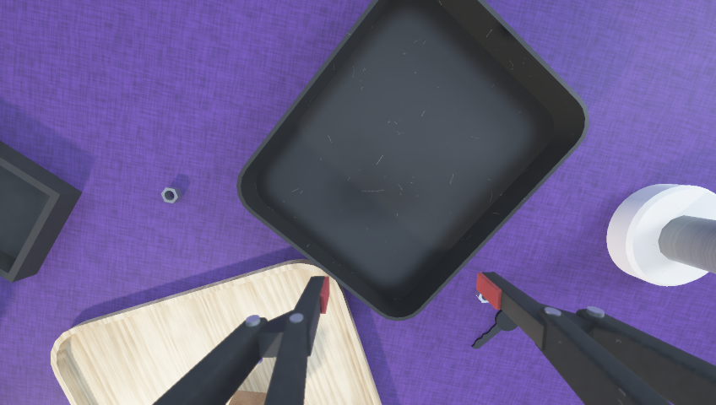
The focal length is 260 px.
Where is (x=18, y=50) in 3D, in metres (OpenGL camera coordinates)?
(-0.279, 0.125, -0.210)

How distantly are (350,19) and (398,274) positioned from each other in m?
0.22

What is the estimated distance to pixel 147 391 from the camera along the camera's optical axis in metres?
0.26

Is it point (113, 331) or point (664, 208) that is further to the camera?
point (113, 331)

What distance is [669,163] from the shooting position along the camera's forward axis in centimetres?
22.8

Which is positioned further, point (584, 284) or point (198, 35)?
point (584, 284)

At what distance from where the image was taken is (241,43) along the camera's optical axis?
0.691ft

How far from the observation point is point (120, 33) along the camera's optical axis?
209 mm

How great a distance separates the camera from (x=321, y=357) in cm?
25.1

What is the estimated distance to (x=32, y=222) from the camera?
22.8cm

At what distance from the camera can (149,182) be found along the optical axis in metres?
0.23

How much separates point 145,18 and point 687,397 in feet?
1.17

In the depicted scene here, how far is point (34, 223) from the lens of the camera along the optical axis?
0.23m

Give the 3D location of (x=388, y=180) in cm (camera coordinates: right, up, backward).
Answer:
(2.7, 2.0, -22.5)

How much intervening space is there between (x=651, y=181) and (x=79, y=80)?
50.5cm

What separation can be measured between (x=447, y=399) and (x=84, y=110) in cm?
43.2
